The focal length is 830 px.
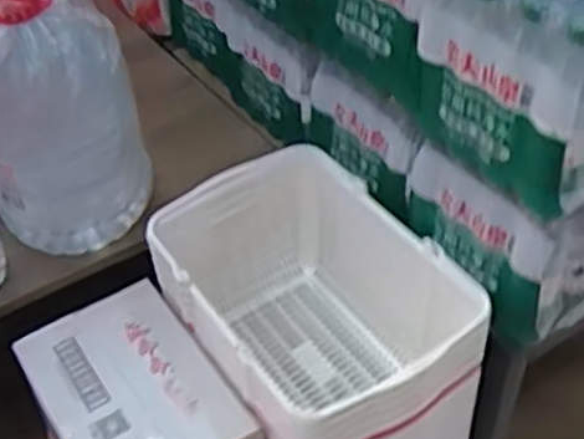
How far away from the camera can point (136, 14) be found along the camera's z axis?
1.639m

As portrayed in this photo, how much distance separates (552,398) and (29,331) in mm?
915

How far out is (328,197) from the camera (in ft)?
4.074

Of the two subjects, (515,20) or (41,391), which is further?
(41,391)

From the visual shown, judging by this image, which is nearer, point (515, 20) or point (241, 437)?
point (515, 20)

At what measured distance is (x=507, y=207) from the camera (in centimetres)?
99.1

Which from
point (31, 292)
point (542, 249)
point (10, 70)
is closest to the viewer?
point (542, 249)

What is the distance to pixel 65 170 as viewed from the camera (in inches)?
44.00

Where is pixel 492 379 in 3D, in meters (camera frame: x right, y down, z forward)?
(0.260, 0.209, 1.077)

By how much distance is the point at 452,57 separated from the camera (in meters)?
0.933

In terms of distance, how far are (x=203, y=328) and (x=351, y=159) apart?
1.065 ft

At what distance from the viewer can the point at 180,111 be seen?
140.7cm

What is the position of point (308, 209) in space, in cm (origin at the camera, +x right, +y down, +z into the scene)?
(2.5, -1.5, 125.8)

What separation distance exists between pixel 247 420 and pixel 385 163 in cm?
40.1

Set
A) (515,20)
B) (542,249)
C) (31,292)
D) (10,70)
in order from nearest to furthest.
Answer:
1. (515,20)
2. (542,249)
3. (10,70)
4. (31,292)

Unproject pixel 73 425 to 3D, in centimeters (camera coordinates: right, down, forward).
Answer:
(-28.3, 26.8, 104.8)

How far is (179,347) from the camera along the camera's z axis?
1132 millimetres

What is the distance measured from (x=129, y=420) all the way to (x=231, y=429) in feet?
0.448

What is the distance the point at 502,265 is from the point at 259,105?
0.553 meters

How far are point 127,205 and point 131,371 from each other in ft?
0.807

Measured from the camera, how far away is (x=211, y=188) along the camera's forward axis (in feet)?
3.940

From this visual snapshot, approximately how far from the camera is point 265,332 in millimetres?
1290

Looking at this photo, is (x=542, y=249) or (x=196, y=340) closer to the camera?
(x=542, y=249)
